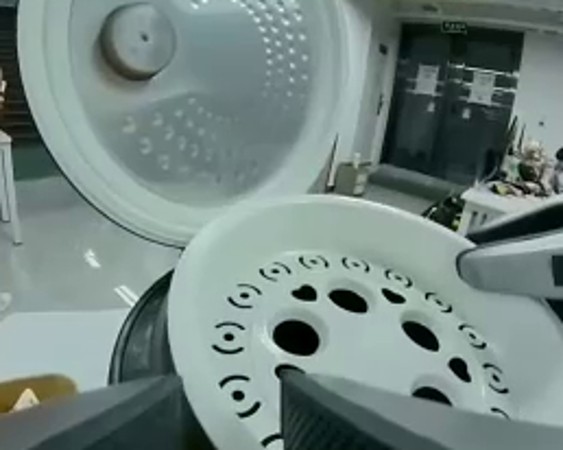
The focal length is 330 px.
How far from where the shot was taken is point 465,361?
0.597ft

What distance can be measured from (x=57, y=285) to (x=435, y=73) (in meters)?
5.33

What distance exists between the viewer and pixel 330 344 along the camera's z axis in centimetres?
15.2

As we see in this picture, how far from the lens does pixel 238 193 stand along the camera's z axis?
249 mm

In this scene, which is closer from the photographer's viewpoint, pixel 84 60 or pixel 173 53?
pixel 84 60

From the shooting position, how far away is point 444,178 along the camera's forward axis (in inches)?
193.99

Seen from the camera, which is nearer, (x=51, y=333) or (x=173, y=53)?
(x=173, y=53)

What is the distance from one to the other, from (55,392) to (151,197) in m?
0.24

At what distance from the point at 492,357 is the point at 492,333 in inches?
0.59

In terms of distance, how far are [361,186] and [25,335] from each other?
14.133 feet

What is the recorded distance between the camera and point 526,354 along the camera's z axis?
0.569ft

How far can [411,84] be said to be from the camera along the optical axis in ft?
15.63

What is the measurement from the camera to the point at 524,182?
2.32m

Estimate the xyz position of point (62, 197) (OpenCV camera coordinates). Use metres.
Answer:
(-2.028, -0.250, 2.634)

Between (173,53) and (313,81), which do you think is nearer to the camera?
(173,53)

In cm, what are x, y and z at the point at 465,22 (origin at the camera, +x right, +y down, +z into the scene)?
(265.1, -276.3, 394.3)

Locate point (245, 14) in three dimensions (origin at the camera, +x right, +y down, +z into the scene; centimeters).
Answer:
(-2.2, -14.9, 20.7)

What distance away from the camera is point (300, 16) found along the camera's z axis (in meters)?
0.24

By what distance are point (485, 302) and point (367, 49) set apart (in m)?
4.58

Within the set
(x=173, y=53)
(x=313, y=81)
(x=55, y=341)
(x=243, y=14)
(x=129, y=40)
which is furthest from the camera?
(x=55, y=341)

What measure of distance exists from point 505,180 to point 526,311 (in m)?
2.59

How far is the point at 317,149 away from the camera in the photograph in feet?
0.97

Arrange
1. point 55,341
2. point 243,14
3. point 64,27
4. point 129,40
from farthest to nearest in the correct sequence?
point 55,341
point 243,14
point 129,40
point 64,27
